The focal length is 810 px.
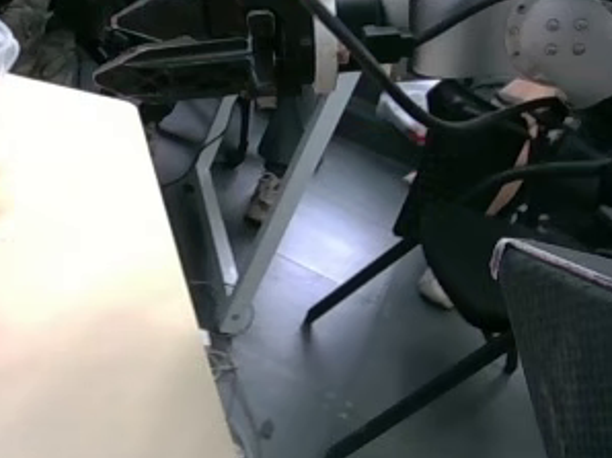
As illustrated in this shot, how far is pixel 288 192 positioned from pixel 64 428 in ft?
2.96

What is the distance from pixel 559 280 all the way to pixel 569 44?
0.32m

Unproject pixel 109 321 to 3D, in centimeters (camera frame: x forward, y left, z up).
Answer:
(43.6, 10.9, -5.1)

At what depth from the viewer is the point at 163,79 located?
379 millimetres

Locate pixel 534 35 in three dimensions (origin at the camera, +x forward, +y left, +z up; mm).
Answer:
(383, -104, 89)

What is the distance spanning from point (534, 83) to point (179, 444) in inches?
9.82

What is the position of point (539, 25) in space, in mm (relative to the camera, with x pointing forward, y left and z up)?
(381, -105, 93)

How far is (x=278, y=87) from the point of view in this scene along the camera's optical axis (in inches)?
14.55

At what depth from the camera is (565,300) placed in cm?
8.7

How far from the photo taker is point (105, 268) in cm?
47.7

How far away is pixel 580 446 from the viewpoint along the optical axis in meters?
0.08

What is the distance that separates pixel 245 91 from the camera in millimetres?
377

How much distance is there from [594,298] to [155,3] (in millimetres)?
332

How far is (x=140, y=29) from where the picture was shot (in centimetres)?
38.4

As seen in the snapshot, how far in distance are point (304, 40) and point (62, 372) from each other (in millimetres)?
199

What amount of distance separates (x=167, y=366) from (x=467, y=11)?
0.23 meters

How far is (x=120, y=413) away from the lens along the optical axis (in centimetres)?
38.3

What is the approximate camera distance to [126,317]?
445mm
